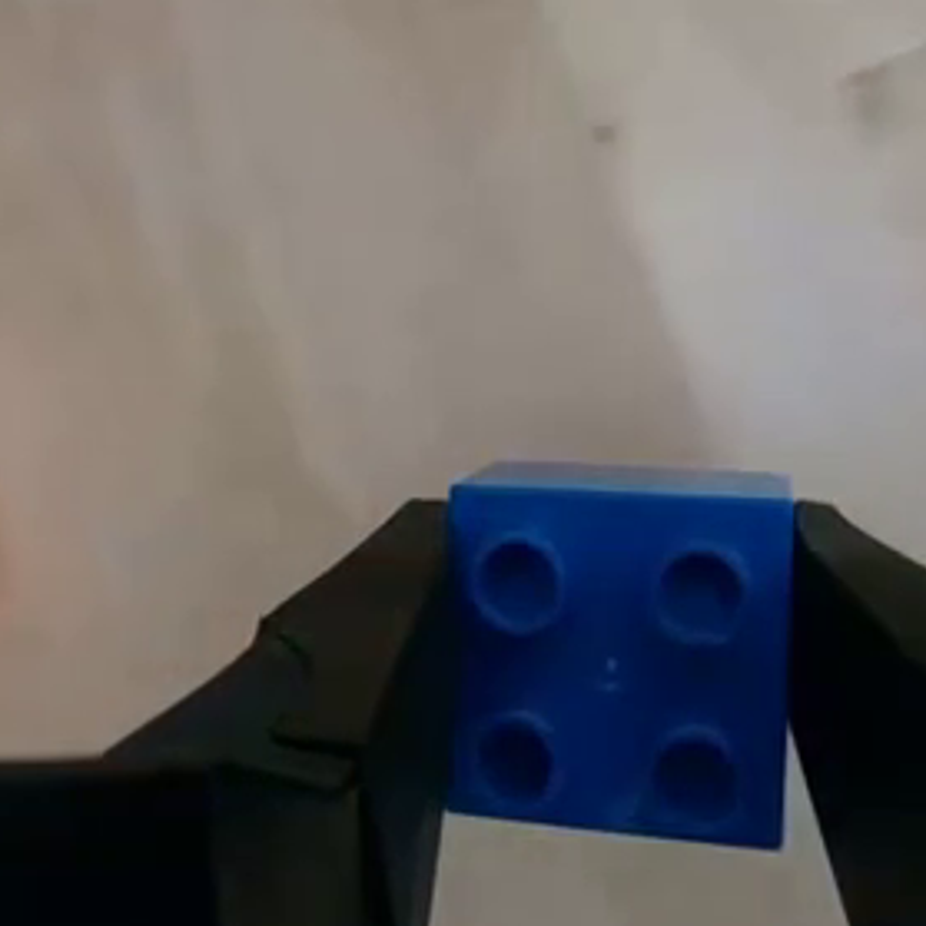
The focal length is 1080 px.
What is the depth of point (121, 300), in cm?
21.9
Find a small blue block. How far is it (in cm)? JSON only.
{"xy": [622, 652], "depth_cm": 9.7}
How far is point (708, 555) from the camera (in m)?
0.097
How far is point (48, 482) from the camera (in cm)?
21.8
